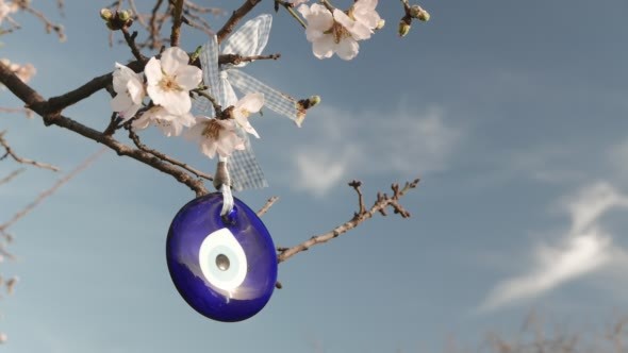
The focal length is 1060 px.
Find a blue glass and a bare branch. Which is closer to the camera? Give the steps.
Blue glass: at (221, 258), depth ≈ 57.1 cm
Bare branch: at (353, 220), depth ≈ 72.3 cm
Comparison: 57.1 < 72.3
Closer to the camera: blue glass
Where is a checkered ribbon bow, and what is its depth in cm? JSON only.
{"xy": [244, 84], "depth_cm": 59.3}
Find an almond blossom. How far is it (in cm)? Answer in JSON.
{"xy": [333, 32], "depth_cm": 59.7}
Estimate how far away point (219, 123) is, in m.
0.559
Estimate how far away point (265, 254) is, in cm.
59.2
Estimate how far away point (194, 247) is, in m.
0.563
